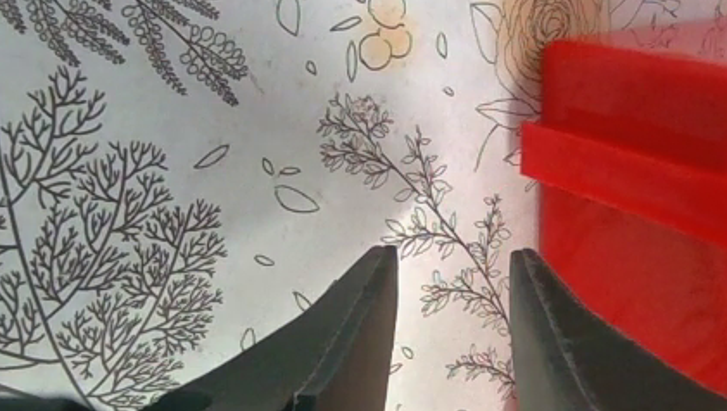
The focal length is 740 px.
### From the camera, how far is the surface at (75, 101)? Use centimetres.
13.1

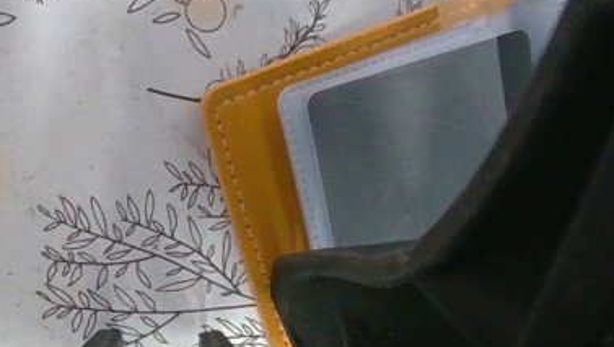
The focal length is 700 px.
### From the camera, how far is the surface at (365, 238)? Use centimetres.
15.2

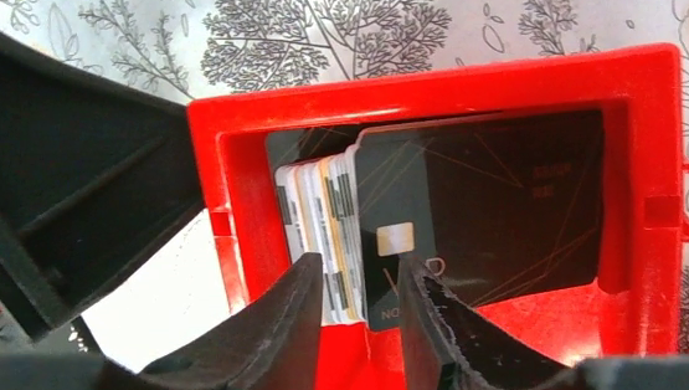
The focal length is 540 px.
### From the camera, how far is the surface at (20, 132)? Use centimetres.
12.7

